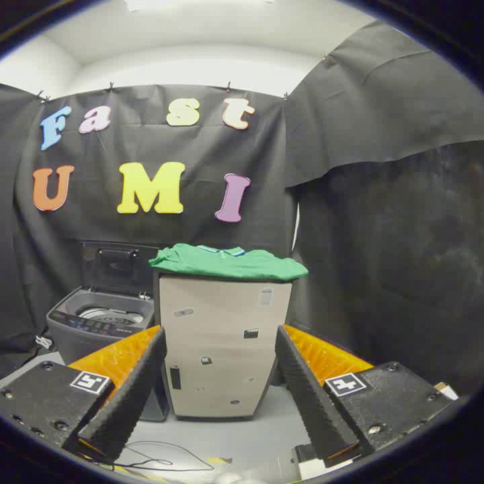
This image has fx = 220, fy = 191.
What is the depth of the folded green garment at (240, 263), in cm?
60.9
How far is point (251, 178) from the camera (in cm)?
115.2
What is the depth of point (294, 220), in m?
1.150
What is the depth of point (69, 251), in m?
1.034
